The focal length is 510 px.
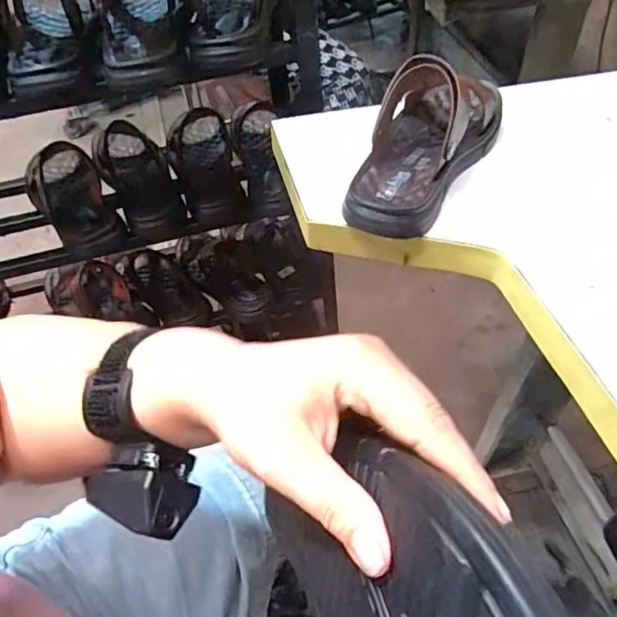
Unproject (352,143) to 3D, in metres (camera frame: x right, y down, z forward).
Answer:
(0.059, -0.219, 0.677)

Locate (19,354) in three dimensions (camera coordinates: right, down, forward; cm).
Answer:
(-18.9, 3.0, 33.3)

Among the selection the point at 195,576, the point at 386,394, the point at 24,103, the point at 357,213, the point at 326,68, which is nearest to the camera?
the point at 386,394

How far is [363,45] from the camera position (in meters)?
2.186

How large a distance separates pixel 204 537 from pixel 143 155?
23.76 inches

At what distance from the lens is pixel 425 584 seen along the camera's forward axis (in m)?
0.165

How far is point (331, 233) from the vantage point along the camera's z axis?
1.622ft

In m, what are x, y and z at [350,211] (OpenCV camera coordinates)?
(0.039, -0.088, 0.465)

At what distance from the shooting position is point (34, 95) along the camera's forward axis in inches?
21.99

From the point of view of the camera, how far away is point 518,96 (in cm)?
67.3

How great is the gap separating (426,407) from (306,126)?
0.519m

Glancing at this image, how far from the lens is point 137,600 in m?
0.456

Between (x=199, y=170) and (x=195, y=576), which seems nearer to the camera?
(x=195, y=576)

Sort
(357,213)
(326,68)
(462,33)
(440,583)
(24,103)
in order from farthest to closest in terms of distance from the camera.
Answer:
(462,33), (326,68), (24,103), (357,213), (440,583)

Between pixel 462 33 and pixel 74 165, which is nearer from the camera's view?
pixel 74 165

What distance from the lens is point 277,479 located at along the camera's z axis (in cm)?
20.5

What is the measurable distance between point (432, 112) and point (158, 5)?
0.392 meters

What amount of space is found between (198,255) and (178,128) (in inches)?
8.77

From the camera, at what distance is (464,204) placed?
794 mm

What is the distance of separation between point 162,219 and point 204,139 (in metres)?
0.203

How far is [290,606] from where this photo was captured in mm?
873

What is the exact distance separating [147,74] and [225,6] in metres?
0.180

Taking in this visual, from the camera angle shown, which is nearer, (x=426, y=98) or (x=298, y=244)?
(x=426, y=98)
